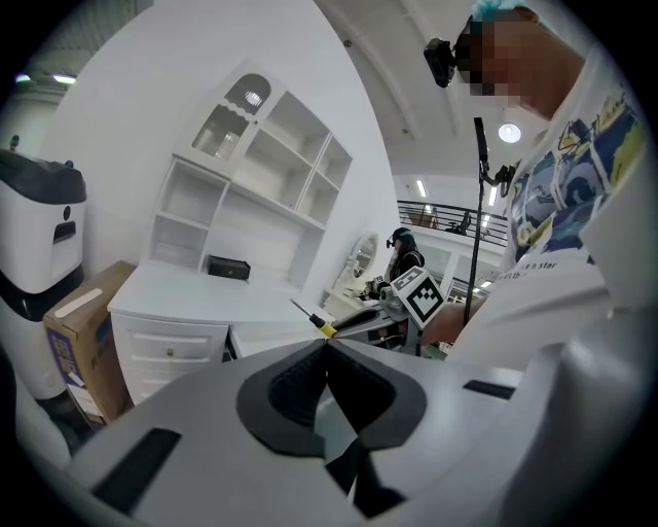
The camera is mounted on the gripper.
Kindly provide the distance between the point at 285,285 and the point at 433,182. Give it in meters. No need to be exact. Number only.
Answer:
5.84
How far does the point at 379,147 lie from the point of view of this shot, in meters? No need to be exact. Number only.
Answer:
1.65
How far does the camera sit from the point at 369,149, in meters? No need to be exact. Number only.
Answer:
1.53
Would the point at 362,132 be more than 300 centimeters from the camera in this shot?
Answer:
No.
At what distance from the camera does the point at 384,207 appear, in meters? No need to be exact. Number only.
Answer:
2.07
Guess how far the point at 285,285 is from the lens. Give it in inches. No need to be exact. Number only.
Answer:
45
